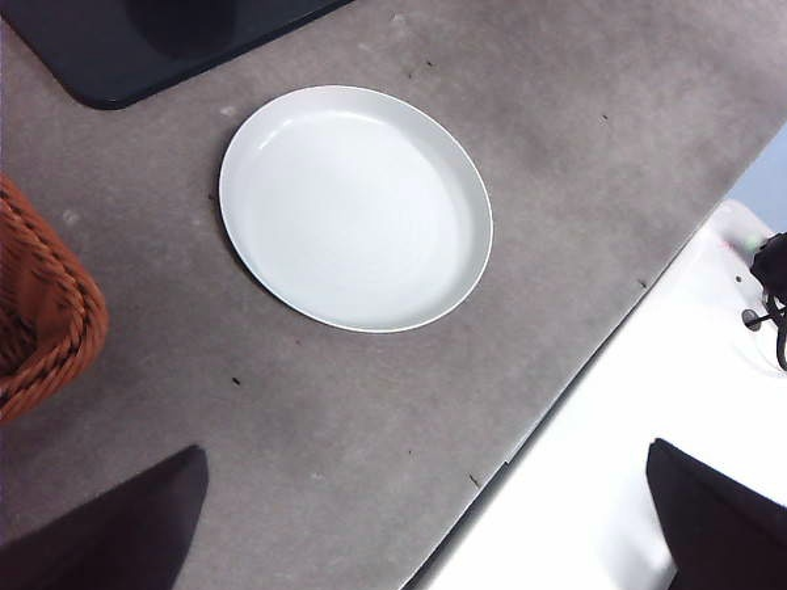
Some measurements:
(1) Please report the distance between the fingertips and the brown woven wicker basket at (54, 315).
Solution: Around 24.8 centimetres.
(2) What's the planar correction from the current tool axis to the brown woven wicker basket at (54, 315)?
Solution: 18.2 centimetres to the left, then 3.0 centimetres down.
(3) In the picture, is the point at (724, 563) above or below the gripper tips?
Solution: Below.
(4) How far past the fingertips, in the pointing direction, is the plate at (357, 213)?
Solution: Around 30.8 centimetres.
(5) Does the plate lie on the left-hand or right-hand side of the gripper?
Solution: Left.
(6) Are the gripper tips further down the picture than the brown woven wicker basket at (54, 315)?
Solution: Yes.
